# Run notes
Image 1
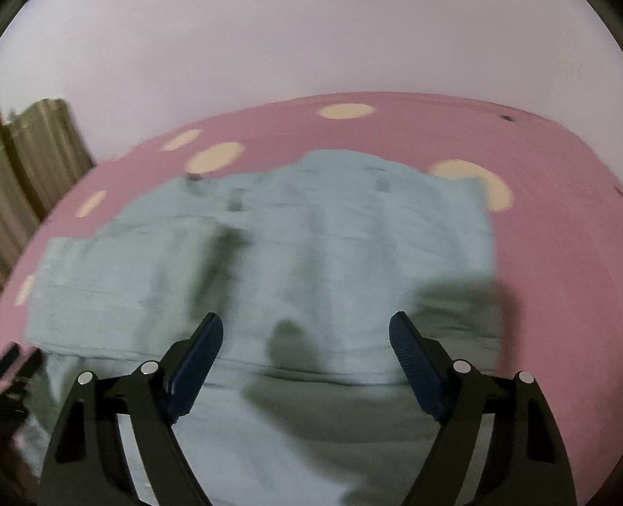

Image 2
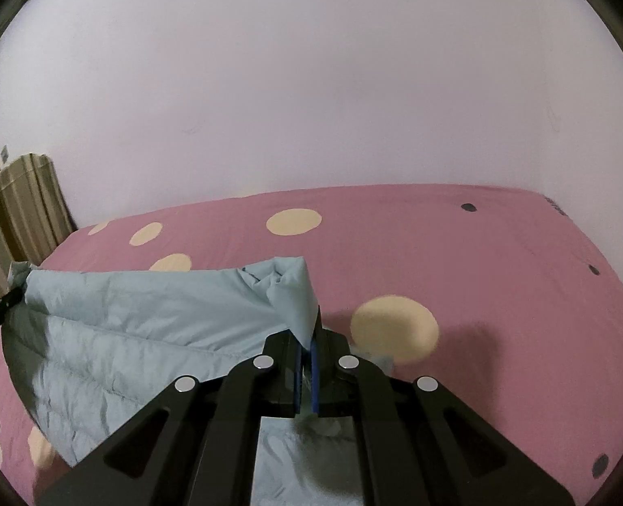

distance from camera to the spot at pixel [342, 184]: 598 millimetres.
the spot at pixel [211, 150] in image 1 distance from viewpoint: 404 millimetres.
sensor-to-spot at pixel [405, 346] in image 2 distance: 236 millimetres.
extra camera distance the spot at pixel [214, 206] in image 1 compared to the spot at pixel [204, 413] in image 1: 139 millimetres.
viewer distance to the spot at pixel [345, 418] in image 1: 112 millimetres.
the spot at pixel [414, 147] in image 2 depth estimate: 520 millimetres.
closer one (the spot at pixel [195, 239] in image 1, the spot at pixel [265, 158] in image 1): The spot at pixel [195, 239] in image 1.
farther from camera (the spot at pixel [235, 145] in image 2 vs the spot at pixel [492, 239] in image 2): The spot at pixel [235, 145] in image 2.
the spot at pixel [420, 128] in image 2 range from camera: 491 millimetres.
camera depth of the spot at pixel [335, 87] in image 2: 459 millimetres.
